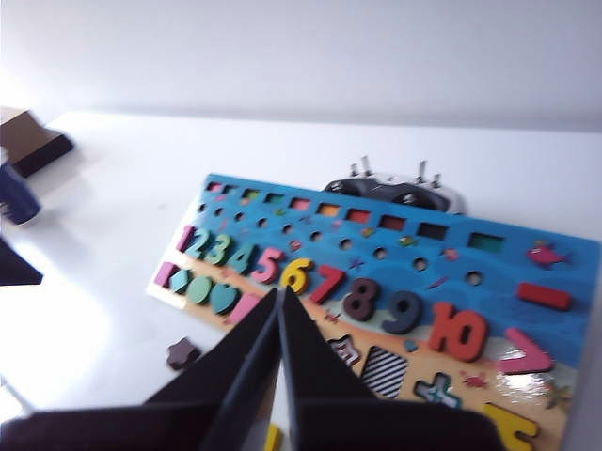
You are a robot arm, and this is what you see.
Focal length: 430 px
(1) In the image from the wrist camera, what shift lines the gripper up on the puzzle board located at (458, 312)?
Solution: 12.7 cm right / 12.1 cm down.
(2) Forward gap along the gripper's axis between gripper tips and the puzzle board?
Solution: 15.9 cm.
